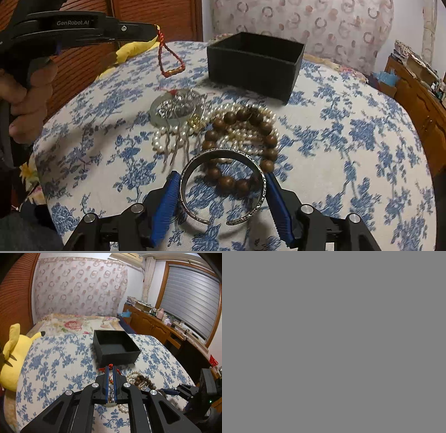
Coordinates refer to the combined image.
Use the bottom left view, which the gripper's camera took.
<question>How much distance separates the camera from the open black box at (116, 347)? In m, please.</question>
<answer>0.341</answer>
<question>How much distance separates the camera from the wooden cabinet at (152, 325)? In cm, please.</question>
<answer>143.6</answer>
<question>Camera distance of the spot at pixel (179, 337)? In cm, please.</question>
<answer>98.1</answer>
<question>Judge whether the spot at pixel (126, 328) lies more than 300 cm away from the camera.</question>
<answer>No.</answer>
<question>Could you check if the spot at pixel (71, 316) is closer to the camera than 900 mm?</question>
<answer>No.</answer>
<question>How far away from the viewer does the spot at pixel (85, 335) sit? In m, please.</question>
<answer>0.364</answer>
